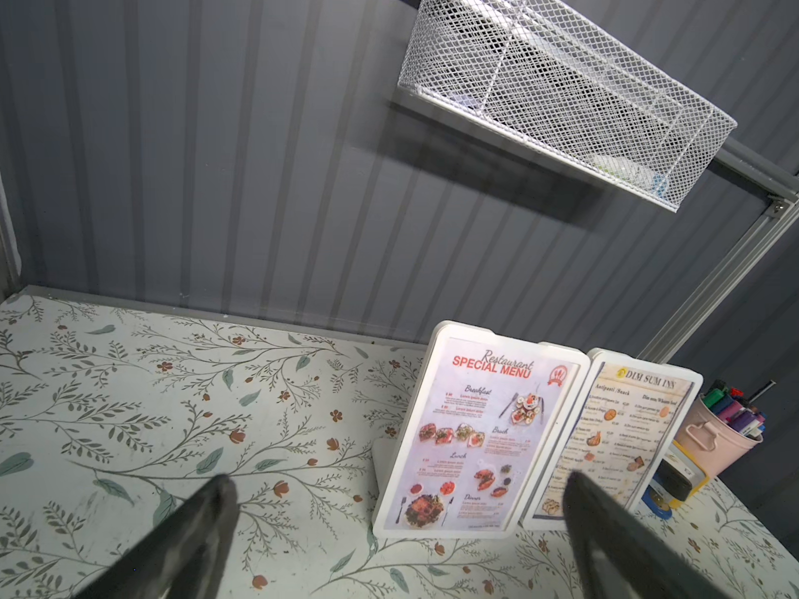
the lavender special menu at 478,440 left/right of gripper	right
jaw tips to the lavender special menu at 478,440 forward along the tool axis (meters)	0.163
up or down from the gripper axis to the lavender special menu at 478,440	down
